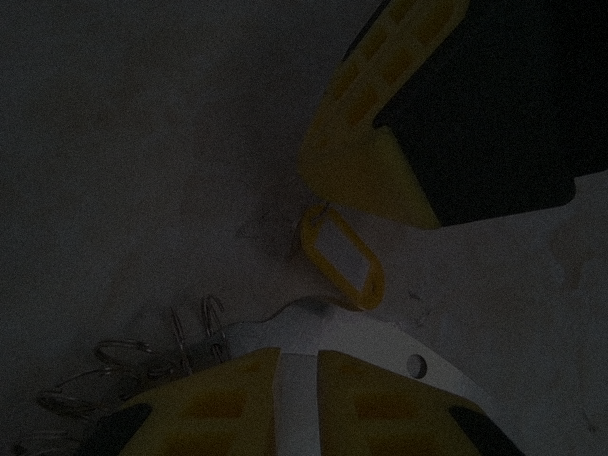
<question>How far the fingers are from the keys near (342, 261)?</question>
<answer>1.9 inches.</answer>
